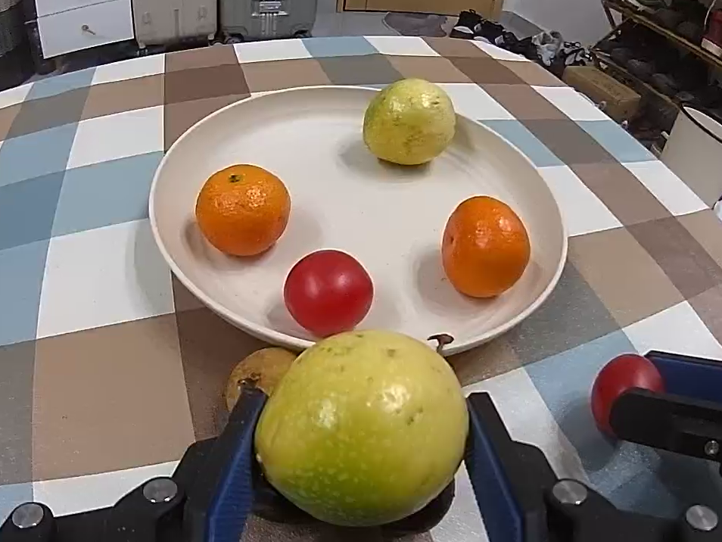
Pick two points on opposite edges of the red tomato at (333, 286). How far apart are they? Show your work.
Real size ≈ 3.5 cm
Opposite edges: (297, 323), (358, 262)
Size in the image = sqrt((358 - 297)^2 + (323 - 262)^2) = 86 px
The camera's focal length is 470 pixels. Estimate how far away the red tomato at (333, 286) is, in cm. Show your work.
Distance from the camera = focal length * real size / size in the image = 470 * 3.5 / 86 = 19.1 cm
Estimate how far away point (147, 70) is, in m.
0.39
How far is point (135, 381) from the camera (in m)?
0.18
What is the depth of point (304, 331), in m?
0.20
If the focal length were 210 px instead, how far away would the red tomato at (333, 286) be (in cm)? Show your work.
Distance from the camera = focal length * real size / size in the image = 210 * 3.5 / 86 = 8.5 cm
